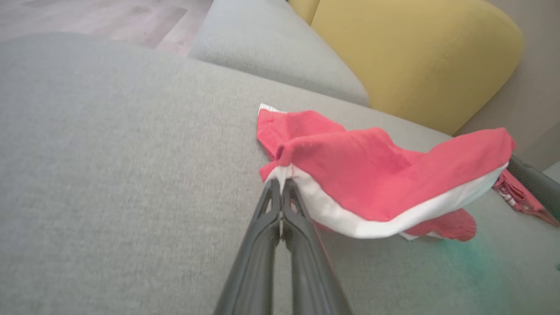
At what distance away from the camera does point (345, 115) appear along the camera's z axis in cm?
37.6

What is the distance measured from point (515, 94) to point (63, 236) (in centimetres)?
100.3

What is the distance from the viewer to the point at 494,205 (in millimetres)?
333

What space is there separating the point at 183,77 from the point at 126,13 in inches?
65.44

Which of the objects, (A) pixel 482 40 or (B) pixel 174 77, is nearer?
(B) pixel 174 77

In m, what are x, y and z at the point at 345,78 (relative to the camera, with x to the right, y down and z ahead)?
(0.207, -0.279, 0.667)

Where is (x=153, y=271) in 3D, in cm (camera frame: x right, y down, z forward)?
(-7.9, 6.5, 13.1)

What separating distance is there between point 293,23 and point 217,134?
0.978 m

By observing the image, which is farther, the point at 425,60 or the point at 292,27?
the point at 292,27

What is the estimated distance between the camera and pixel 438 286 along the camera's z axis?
0.195 m

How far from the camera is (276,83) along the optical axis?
38.8cm

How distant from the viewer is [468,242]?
248mm

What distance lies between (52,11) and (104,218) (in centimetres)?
171.4

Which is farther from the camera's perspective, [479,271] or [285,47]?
[285,47]

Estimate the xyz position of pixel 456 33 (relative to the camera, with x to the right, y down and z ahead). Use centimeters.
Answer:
(45.2, -34.3, 52.1)

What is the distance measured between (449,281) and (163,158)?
296mm

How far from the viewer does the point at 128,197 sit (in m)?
0.153

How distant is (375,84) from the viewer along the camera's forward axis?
738 millimetres

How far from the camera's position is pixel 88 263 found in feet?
0.399

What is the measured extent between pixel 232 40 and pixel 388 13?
1.901 ft

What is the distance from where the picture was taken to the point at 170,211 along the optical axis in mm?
157

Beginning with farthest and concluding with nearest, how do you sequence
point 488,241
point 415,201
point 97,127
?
point 488,241 > point 97,127 > point 415,201

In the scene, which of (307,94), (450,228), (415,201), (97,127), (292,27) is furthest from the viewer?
(292,27)
